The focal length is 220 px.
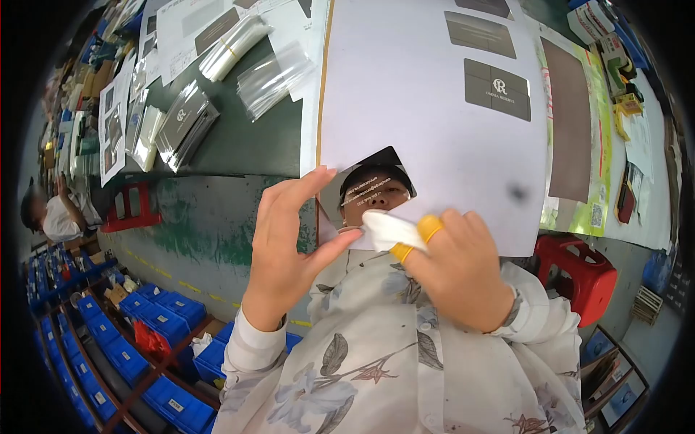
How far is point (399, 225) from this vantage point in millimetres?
193

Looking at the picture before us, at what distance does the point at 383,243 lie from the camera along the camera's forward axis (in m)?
0.195

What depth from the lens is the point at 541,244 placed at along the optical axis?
32.03 inches

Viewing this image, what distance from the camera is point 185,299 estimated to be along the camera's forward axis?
4.010 ft

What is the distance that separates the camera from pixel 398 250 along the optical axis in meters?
0.191

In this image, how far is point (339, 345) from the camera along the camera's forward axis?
0.684ft

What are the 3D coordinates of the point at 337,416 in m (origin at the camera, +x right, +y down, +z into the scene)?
(-0.016, 0.166, 0.135)

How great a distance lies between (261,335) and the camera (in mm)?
207

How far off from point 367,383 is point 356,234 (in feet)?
0.476

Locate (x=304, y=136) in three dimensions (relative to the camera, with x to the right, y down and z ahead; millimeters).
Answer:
(-54, -89, 215)

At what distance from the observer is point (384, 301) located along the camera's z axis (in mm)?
306

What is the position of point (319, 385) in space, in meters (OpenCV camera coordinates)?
(-0.035, 0.153, 0.164)

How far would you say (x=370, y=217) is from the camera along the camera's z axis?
0.204 m

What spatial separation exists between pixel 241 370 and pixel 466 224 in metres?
0.323

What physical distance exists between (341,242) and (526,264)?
111.5 centimetres

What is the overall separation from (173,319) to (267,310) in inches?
53.05

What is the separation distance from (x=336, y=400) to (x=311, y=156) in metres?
0.239
